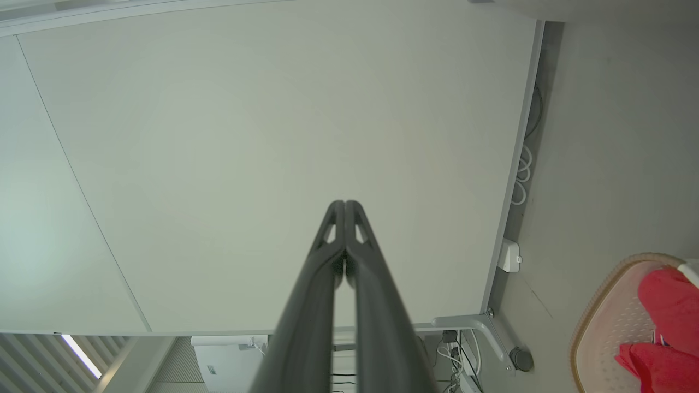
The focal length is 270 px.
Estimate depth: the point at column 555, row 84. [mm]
613
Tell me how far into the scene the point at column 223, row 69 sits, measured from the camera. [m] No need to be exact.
0.58
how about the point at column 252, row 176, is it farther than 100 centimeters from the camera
no
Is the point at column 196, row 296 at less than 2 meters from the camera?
yes
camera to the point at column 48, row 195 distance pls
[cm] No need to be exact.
70
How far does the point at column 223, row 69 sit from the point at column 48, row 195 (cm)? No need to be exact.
63
